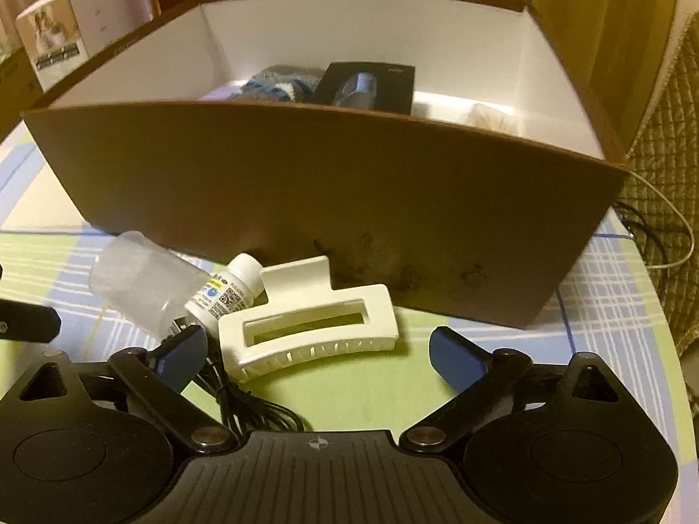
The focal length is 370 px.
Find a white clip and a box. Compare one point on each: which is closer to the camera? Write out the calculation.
White clip: at (303, 302), depth ≈ 18.0 cm
Box: at (472, 222), depth ≈ 13.5 cm
Compare the depths: 13.5 < 18.0
Closer: box
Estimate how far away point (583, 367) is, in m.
0.07
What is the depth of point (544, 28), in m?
0.20
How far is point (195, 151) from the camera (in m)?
0.16
